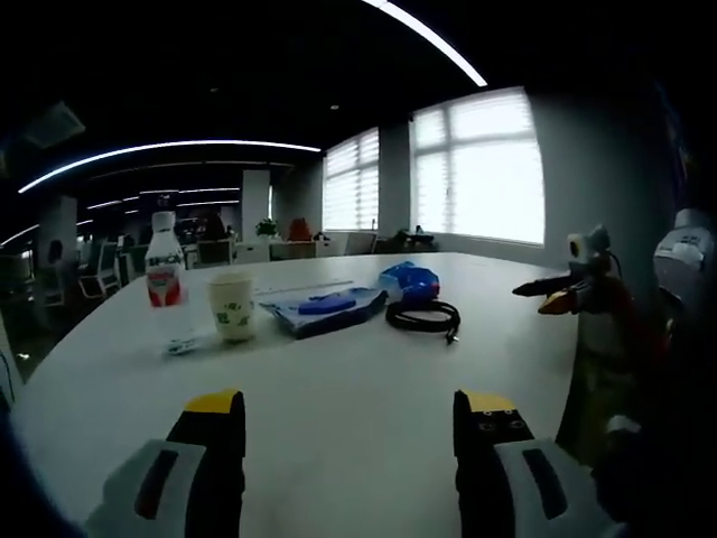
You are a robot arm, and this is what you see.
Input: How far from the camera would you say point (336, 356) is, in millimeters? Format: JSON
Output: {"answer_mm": 272}
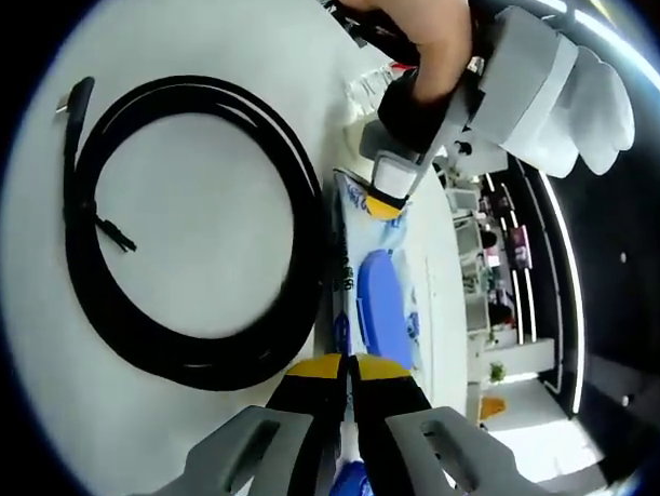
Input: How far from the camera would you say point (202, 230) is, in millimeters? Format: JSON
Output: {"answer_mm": 84}
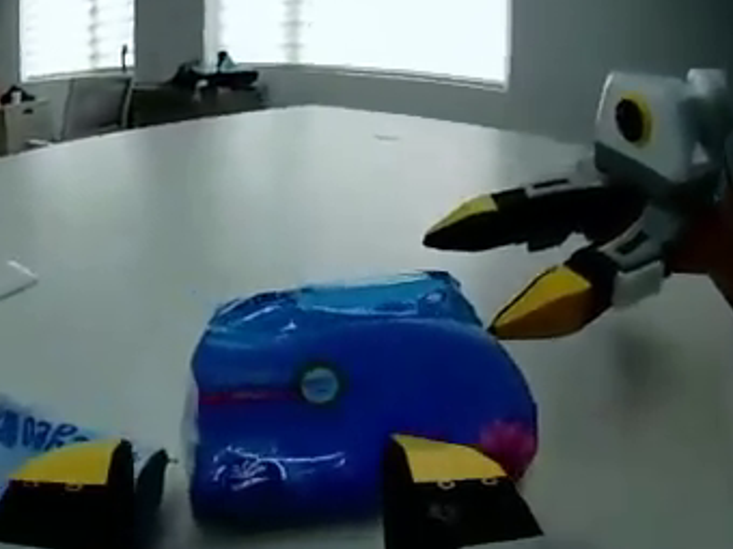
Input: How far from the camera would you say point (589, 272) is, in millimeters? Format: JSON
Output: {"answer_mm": 190}
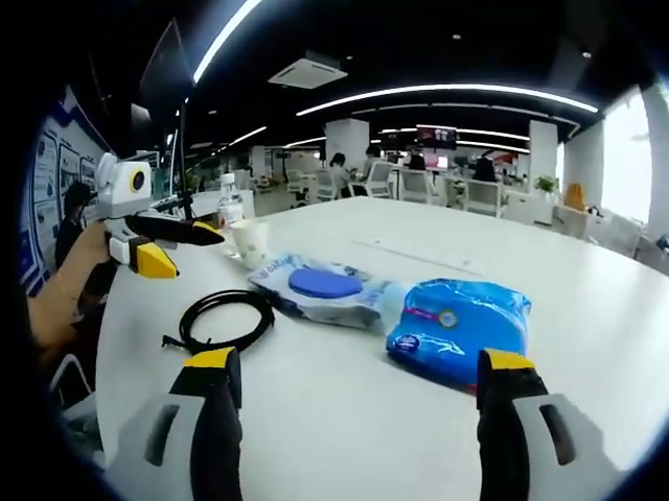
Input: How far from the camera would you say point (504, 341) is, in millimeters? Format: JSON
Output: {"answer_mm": 140}
